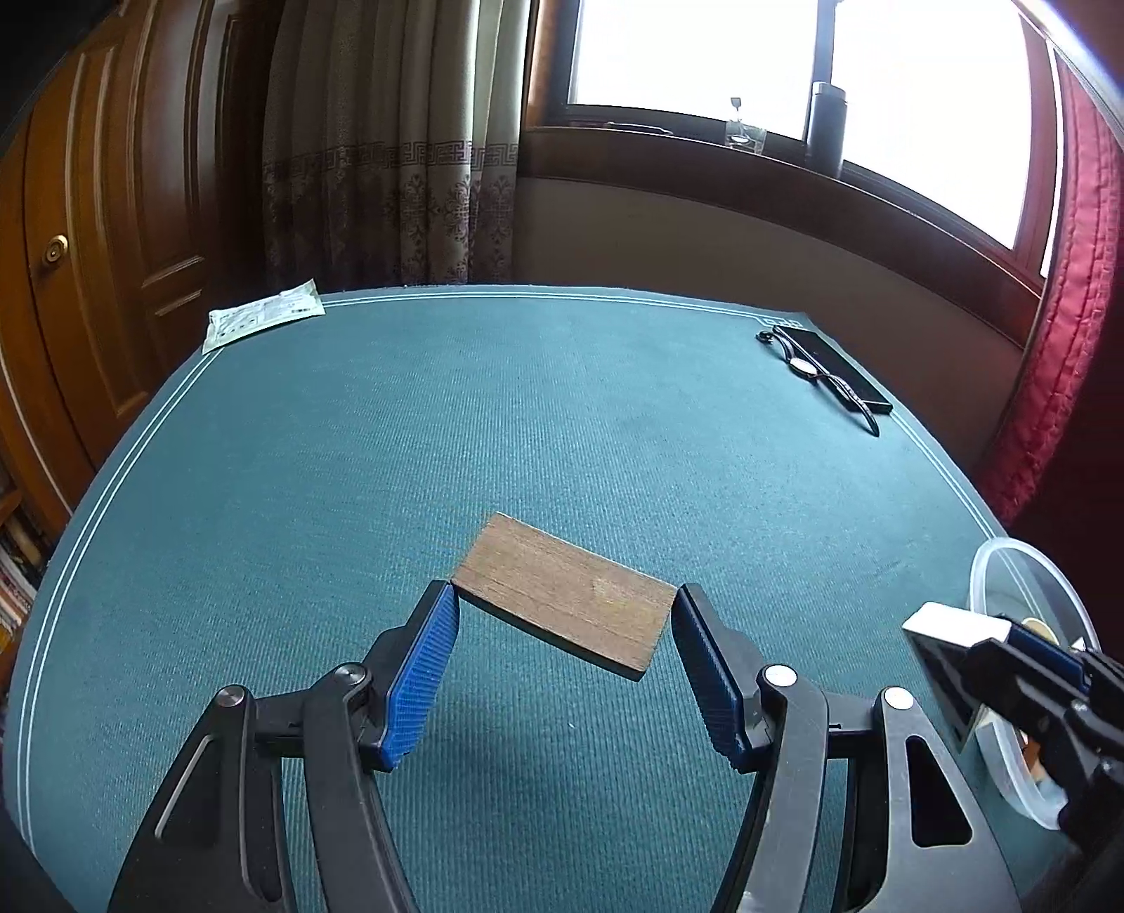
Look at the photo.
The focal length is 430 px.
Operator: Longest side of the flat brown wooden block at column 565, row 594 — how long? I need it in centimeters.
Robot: 5.9 cm
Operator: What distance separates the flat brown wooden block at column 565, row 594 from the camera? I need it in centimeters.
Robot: 11.3 cm
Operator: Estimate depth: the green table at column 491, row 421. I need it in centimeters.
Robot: 27.5 cm
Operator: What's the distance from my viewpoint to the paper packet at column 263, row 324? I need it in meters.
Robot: 0.357 m
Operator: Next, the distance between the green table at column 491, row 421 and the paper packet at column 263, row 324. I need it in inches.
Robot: 12.2 in
